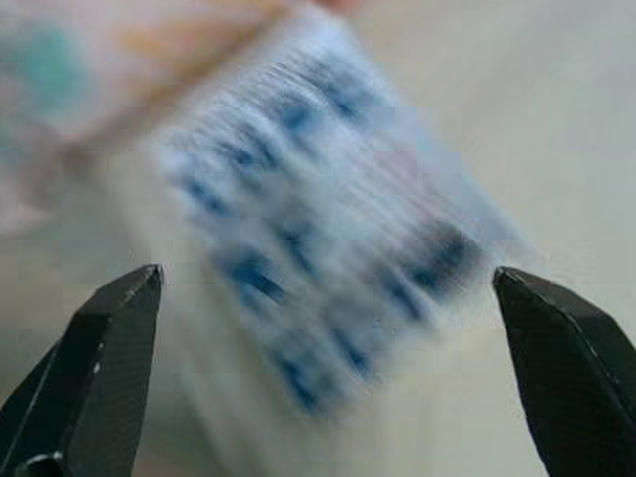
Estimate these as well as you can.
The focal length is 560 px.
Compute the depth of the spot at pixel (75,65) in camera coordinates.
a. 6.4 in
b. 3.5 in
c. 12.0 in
c
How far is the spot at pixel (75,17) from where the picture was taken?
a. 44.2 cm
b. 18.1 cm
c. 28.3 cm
c
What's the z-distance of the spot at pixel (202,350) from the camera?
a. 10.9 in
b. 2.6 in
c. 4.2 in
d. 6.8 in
a
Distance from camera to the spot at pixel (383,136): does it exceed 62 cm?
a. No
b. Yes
a
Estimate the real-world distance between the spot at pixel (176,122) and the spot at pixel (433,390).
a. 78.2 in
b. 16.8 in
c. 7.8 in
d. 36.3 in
c
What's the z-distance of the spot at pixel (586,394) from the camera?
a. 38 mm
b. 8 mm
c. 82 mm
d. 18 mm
c
